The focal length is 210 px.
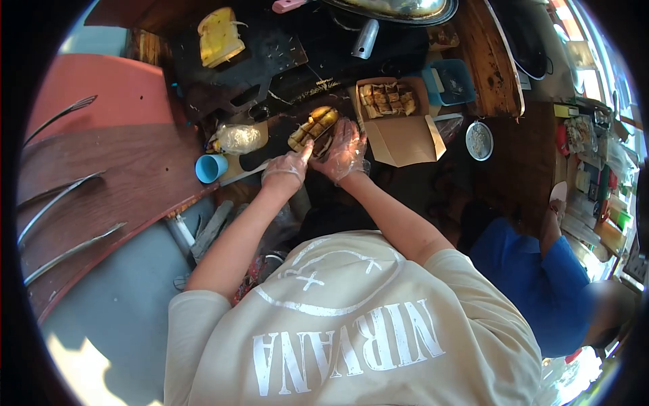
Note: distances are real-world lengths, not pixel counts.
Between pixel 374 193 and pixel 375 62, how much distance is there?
1.081 feet

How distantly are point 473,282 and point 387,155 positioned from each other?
31.1 centimetres

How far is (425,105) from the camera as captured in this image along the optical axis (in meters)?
0.469

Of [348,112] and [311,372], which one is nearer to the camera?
[311,372]

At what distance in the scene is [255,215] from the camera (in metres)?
0.378

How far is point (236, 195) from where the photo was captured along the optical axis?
2.461 feet

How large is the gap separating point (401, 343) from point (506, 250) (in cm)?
75.2

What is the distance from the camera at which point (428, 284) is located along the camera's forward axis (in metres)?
0.213

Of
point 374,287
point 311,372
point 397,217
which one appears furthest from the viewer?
point 397,217

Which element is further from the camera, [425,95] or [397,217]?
[425,95]

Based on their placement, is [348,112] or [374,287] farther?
[348,112]

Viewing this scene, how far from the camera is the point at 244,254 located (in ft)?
1.170

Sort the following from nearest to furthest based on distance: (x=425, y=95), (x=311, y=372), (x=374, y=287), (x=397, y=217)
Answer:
(x=311, y=372)
(x=374, y=287)
(x=397, y=217)
(x=425, y=95)

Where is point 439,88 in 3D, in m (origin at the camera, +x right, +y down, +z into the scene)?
(0.299, -0.346, 0.468)

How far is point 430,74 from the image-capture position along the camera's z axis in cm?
40.8

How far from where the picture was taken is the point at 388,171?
1.229 metres

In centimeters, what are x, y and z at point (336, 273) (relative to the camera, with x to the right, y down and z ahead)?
(0.1, 8.5, 27.0)

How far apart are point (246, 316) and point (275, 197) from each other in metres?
0.250

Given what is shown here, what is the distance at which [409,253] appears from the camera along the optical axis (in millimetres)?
361

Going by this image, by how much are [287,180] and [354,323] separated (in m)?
0.312

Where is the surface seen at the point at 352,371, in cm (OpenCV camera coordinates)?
(1.5, 14.1, 14.2)

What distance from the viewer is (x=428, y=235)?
0.348 meters

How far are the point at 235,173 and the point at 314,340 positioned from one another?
20.57 inches
